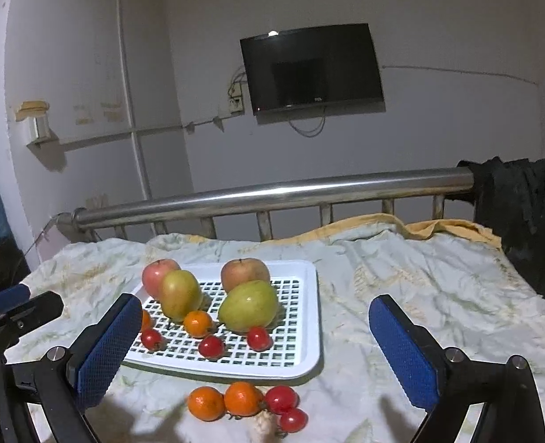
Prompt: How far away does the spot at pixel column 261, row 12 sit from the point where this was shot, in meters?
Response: 1.29 m

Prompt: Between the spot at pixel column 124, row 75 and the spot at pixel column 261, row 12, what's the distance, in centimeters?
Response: 90 cm

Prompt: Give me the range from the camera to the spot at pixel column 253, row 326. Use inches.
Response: 13 in

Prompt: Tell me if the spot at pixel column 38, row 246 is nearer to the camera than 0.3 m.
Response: no

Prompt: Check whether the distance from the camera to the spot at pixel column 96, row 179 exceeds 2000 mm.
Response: no

